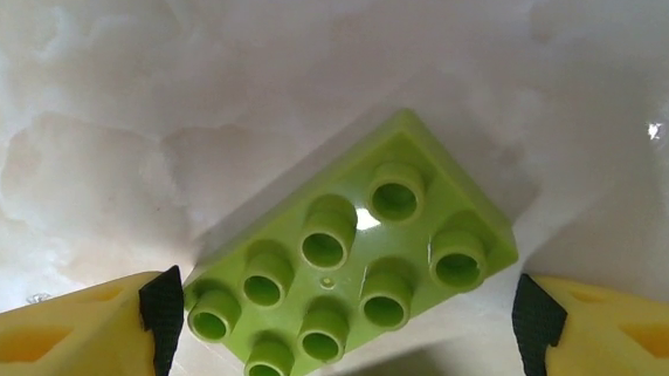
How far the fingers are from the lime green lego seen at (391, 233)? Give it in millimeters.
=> Looks like 21 mm.
